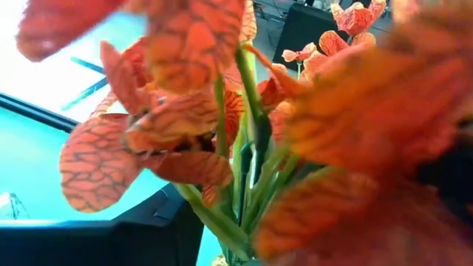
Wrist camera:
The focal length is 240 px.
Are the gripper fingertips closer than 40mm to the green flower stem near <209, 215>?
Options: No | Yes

Yes

